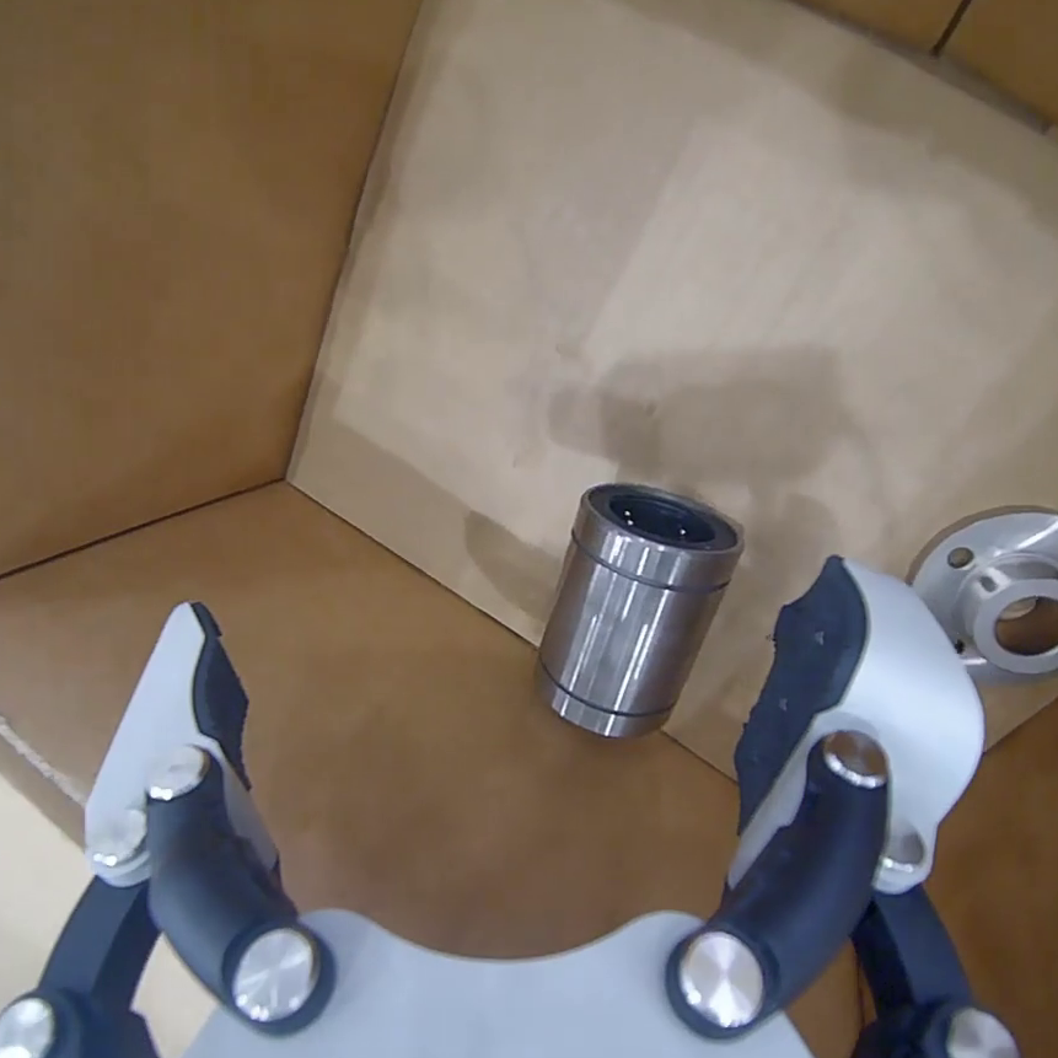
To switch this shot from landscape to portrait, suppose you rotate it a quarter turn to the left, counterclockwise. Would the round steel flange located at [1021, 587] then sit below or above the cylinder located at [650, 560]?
above

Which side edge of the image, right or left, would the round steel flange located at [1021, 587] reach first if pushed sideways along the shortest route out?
right

